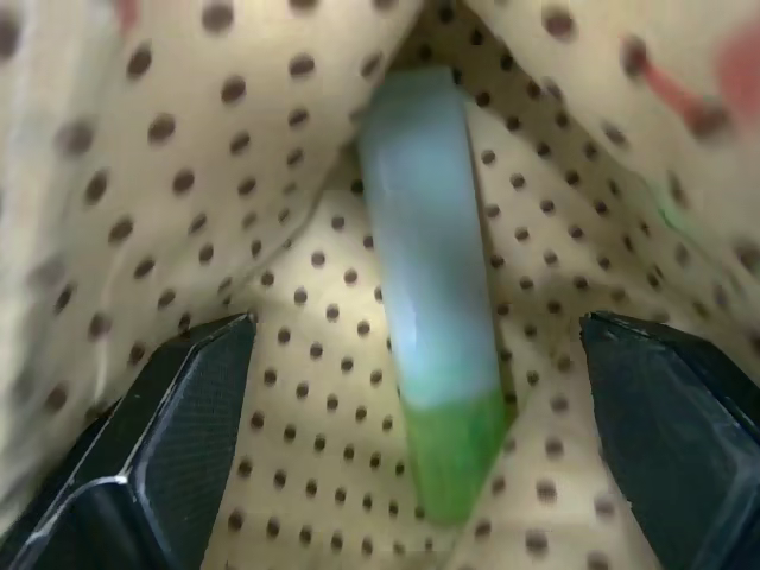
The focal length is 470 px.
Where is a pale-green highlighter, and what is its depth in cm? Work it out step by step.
Position in the image: (432, 309)
Edges: (385, 304), (488, 288)
Span in pixels = √((488 − 385)² + (304 − 288)²) = 104 px
Physical span ≈ 2.6 cm
Depth = focal length × physical span / span in pixels = 470 × 2.6 / 104 = 11.8 cm
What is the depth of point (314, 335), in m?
0.121
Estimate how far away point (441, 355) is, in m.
0.113
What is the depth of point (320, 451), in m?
0.122
